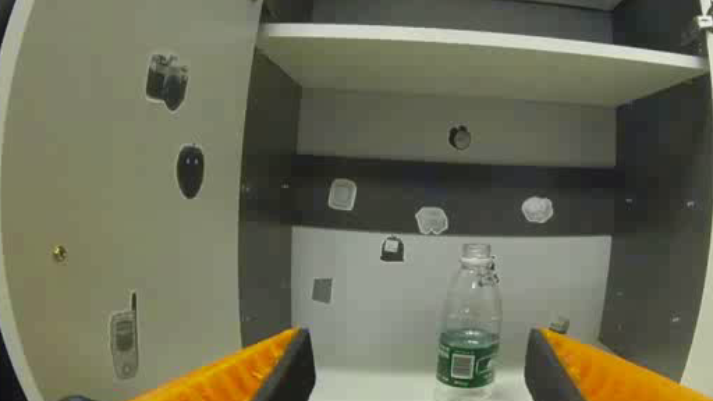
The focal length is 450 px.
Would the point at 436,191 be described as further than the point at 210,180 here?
Yes

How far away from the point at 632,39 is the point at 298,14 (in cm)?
46.7

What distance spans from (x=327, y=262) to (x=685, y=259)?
47.1 cm

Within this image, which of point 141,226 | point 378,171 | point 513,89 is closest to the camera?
point 141,226

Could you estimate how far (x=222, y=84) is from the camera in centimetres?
32.4

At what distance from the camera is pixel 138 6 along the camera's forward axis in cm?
19.6

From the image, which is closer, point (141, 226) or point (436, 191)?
point (141, 226)

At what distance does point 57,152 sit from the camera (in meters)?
0.159

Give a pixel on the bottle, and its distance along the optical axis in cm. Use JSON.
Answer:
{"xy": [469, 334], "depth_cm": 39.5}

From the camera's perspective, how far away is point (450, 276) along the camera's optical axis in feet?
2.041

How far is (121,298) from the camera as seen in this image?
0.698 ft

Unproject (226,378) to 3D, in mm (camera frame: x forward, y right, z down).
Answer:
(118, -39, 59)

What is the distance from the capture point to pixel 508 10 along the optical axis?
1.887 feet

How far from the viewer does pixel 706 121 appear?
1.150ft

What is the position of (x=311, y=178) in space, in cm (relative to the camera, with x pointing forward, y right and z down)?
(63.9, -6.6, -3.4)

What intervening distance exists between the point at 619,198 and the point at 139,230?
1.979 feet

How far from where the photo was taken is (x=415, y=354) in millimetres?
631

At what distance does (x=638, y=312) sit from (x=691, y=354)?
0.148 metres
